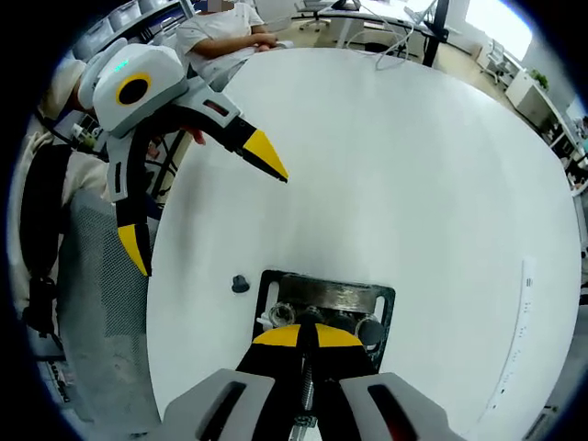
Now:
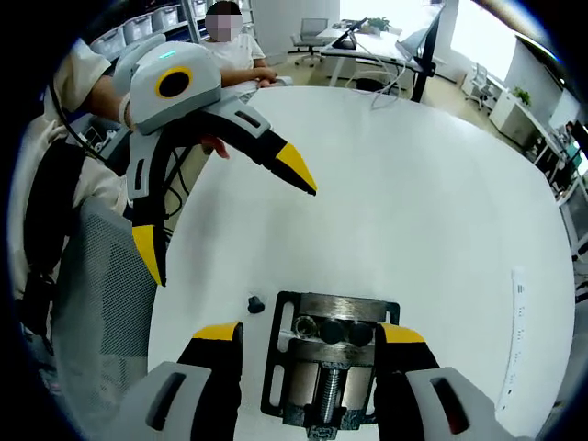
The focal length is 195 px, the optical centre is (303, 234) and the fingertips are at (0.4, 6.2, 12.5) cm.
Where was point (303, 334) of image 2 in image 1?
[281, 322]
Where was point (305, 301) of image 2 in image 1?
[285, 287]
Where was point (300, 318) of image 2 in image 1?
[279, 305]
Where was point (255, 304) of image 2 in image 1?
[240, 283]
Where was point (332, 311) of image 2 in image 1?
[313, 299]
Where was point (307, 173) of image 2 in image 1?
[277, 160]
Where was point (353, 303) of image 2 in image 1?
[337, 290]
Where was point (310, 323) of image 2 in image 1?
[289, 311]
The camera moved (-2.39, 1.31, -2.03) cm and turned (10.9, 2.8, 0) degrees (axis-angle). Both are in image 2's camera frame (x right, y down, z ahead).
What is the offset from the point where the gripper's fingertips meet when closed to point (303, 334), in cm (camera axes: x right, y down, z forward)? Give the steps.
Match in image 1: (281, 322)
Lens distortion: too large to triangulate
Depth ≈ 14.7 cm
Right of the camera ≈ 0.0 cm
Down from the camera ≈ 8.4 cm
Offset = (right, down, depth) - fingertips = (0.0, 8.4, 14.7) - (0.4, 6.2, 12.5) = (-0.4, 2.2, 2.2) cm
If I closed now, would that point be between the fingertips? no
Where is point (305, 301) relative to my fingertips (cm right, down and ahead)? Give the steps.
Match in image 1: (285, 287)
Lens distortion: small
With the camera's turn undone = (285, 287) rotated by (-10.9, -2.8, 0) degrees = (274, 330)
Disparity in x = 274 - 305 = -31 px
Pixels from centre = 274 - 303 = -29 px
Depth = (focal length × move right - pixels from centre × move ahead) / disparity = (195 × (-2.39) - (-29) × (-2.03)) / (-31) = (-466.05 - 58.87) / (-31) = -524.92 / (-31) = 16.9 cm
Right of the camera ≈ 0.2 cm
Down from the camera ≈ 6.1 cm
Offset = (right, down, depth) - fingertips = (0.2, 6.1, 16.9) - (0.4, 6.2, 12.5) = (-0.2, -0.1, 4.4) cm
If I closed now, would that point be between the fingertips? no
